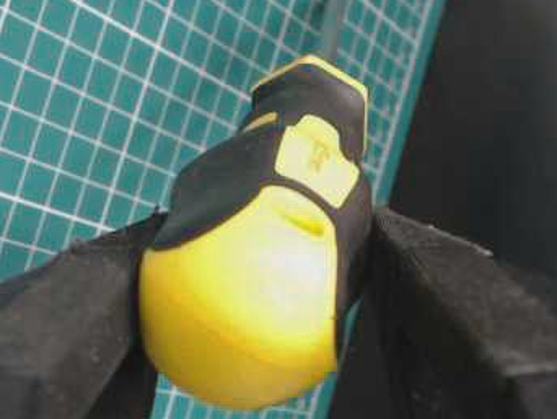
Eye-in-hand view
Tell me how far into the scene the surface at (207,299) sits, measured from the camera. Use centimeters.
~11.5 cm
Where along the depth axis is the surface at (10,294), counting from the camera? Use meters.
~0.105 m
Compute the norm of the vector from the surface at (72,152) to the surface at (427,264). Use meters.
~0.169 m
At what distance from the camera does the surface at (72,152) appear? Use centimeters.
~27.7 cm
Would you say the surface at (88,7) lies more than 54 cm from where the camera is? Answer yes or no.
No
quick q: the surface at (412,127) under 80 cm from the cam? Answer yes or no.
Yes
